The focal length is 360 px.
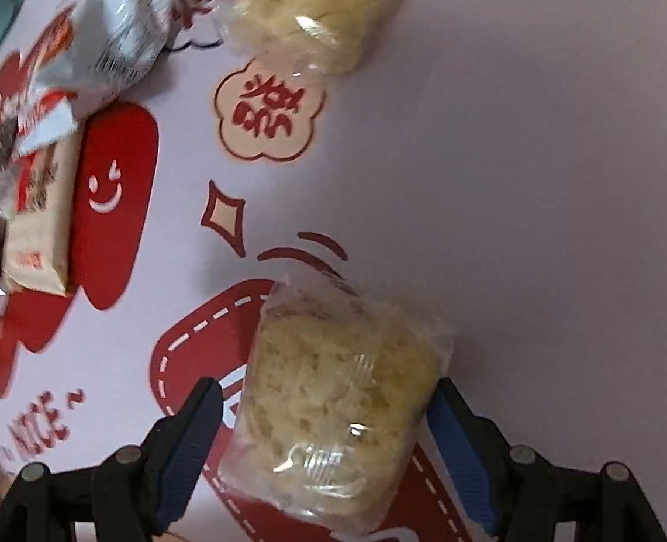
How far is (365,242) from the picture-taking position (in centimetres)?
13.2

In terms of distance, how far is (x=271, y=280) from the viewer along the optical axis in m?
0.14

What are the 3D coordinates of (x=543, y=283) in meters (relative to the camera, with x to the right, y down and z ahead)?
(0.081, 0.004, 0.121)

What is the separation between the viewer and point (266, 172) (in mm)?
138

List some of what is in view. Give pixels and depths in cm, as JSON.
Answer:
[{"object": "crumbly rice cake", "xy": [341, 401], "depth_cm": 9.8}]

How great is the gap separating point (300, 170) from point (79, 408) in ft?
0.58

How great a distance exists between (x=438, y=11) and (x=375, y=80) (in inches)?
2.06

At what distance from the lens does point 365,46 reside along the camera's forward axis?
0.434 ft

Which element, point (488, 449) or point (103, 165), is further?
point (103, 165)

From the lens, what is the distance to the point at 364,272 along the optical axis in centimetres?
13.2

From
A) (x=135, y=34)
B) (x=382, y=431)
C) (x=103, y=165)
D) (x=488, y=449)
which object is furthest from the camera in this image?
(x=103, y=165)

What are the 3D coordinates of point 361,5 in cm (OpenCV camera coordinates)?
(1.1, -10.3, 11.0)

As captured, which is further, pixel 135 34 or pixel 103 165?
pixel 103 165

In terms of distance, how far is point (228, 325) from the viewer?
0.457ft

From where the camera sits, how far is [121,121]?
0.499ft

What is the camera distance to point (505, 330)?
123mm

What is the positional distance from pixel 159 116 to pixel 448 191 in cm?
13.7

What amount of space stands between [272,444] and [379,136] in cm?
11.8
